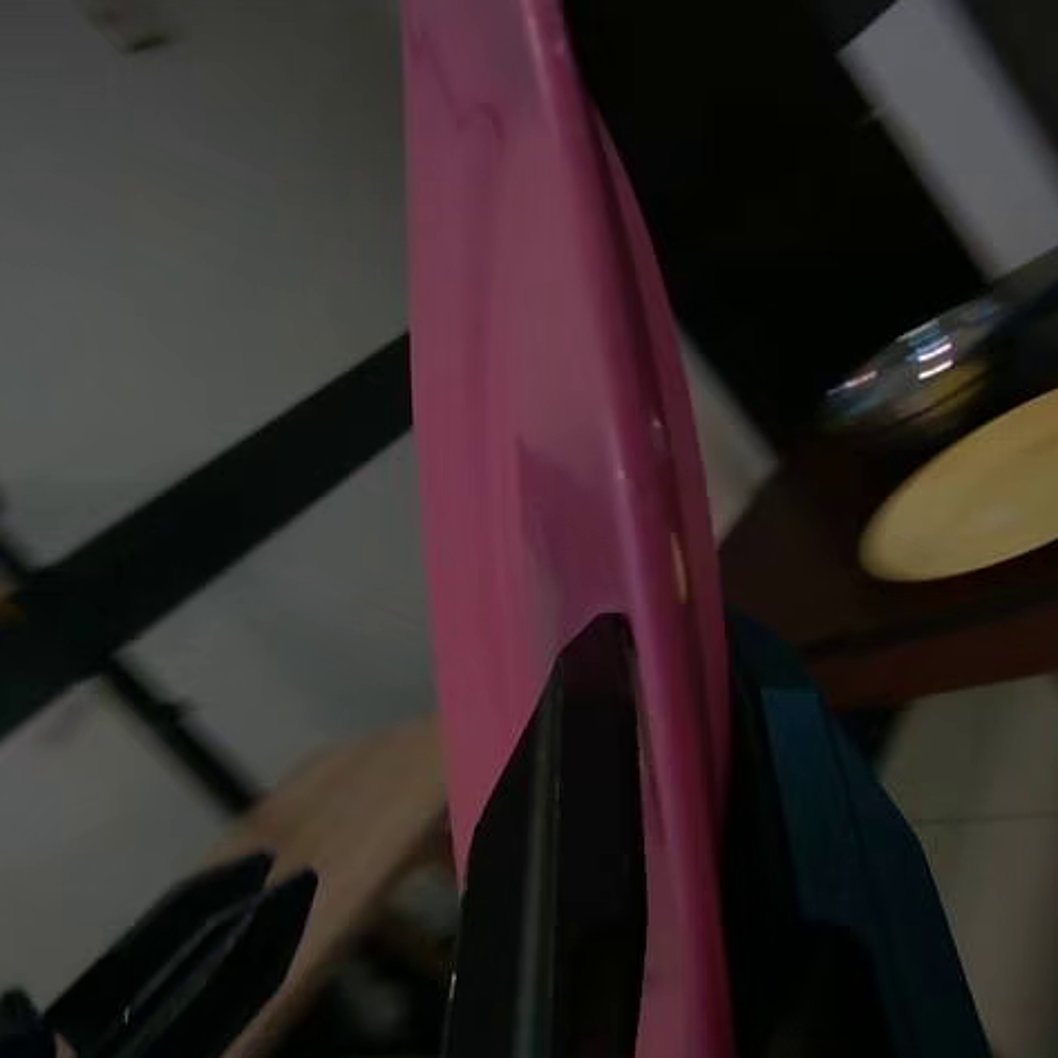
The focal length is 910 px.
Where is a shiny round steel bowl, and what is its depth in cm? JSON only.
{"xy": [918, 388], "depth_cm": 71.9}
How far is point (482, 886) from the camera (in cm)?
6.9
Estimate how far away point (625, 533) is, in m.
0.074
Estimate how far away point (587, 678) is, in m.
0.077
